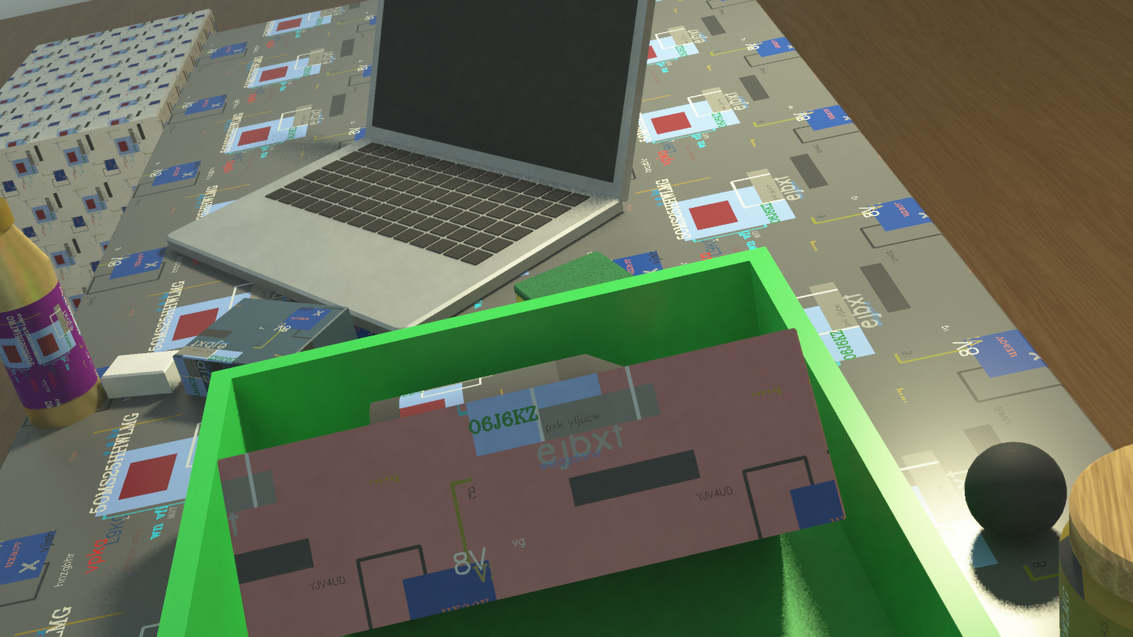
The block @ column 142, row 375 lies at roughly 34 inches from the camera.
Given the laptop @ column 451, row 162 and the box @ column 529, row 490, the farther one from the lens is the laptop.
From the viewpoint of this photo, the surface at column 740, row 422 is 18 inches away.
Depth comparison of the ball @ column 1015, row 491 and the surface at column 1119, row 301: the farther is the surface at column 1119, row 301.
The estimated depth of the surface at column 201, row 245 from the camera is 40 inches.
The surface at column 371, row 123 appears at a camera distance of 46 inches.
